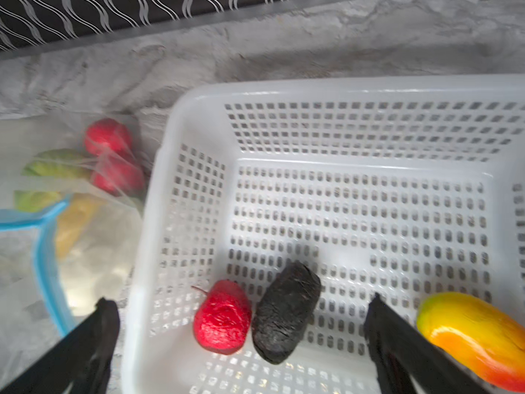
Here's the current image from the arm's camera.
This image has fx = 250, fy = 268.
Q1. The white perforated basket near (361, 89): offset from the fingertips, in the hand frame?
(1) left 9.6 cm; up 5.4 cm; forward 13.8 cm (2) right 9.6 cm; down 5.4 cm; forward 13.8 cm (3) left 9.6 cm; down 5.4 cm; forward 13.8 cm (4) right 9.6 cm; up 5.4 cm; forward 13.8 cm
A1. (4) right 9.6 cm; up 5.4 cm; forward 13.8 cm

Q2. Please say if the dark eggplant is on the left or right of the tool.
(1) left (2) right
A2. (2) right

Q3. What's the forward offset of the dark eggplant from the fingertips along the tool axis?
(1) 8.6 cm (2) 6.0 cm
A3. (1) 8.6 cm

Q4. Along the gripper's forward direction, how far do the fingertips have left to the strawberry?
(1) 8.6 cm (2) 33.4 cm (3) 66.0 cm (4) 16.9 cm
A4. (1) 8.6 cm

Q5. Find the left/right offset of the strawberry relative to the tips of the gripper. (Unit: cm)
A5. left 1.7 cm

